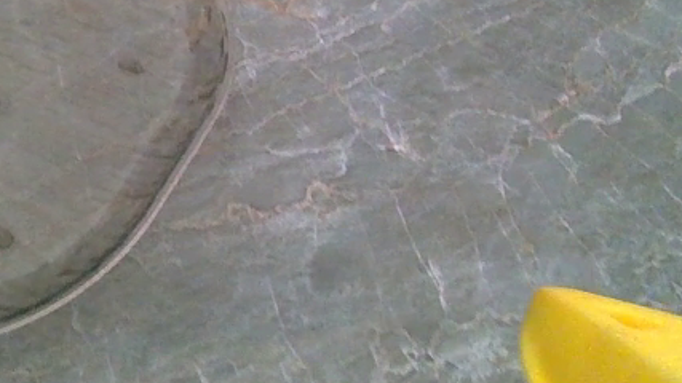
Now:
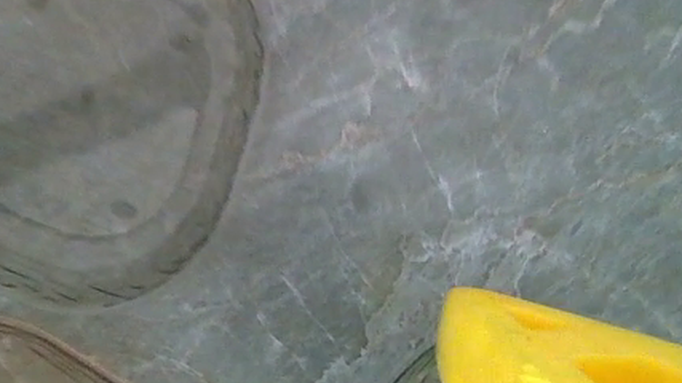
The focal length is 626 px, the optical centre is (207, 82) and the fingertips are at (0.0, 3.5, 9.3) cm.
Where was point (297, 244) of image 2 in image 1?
[226, 323]
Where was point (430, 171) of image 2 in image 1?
[417, 252]
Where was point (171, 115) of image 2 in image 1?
[97, 139]
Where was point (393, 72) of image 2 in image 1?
[377, 132]
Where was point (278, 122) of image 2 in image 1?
[229, 167]
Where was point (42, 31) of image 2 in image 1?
out of view
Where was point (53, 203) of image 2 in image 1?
out of view
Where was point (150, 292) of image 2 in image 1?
out of view
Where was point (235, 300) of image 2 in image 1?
out of view
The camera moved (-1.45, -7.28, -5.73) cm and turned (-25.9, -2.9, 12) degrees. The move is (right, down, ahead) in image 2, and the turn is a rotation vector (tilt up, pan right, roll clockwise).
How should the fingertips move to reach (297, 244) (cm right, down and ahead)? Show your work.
Same point in image 1: (226, 323)
Lens distortion: small
With the camera's turn undone = (226, 323) rotated by (25.9, 2.9, -12) degrees = (274, 19)
Parallax in y = 19 - 244 = -225 px
Pixels from centre = 19 - 82 = -63 px
Depth = (focal length * move down - pixels from centre * move ahead) / parallax = (626 * (-7.28) - (-63) * (-5.73)) / (-225) = (-4557.28 - 360.99) / (-225) = -4918.27 / (-225) = 21.9 cm
Right of the camera = (x - centre x) * depth / focal length = (297 - 207) * 21.9 / 626 = 3.1 cm
Down from the camera = (y - centre y) * depth / focal length = (244 - 82) * 21.9 / 626 = 5.7 cm
From the fingertips = (right, down, depth) - fingertips = (3.1, 5.7, 21.9) - (0.0, 3.5, 9.3) = (3.1, 2.2, 12.6) cm
Is that point where the fingertips would close? no
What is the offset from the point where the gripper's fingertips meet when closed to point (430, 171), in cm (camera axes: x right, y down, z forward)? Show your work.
Same point in image 1: (417, 252)
Lens distortion: small
With the camera's turn undone = (417, 252) rotated by (25.9, 2.9, -12) degrees = (454, -86)
Parallax in y = -86 - 171 = -257 px
Pixels from centre = -86 - 82 = -168 px
Depth = (focal length * move down - pixels from centre * move ahead) / parallax = (626 * (-7.28) - (-168) * (-5.73)) / (-257) = (-4557.28 - 962.64) / (-257) = -5519.92 / (-257) = 21.5 cm
Right of the camera = (x - centre x) * depth / focal length = (430 - 207) * 21.5 / 626 = 7.7 cm
Down from the camera = (y - centre y) * depth / focal length = (171 - 82) * 21.5 / 626 = 3.1 cm
From the fingertips = (right, down, depth) - fingertips = (7.7, 3.1, 21.5) - (0.0, 3.5, 9.3) = (7.7, -0.4, 12.2) cm
Is that point where the fingertips would close? no
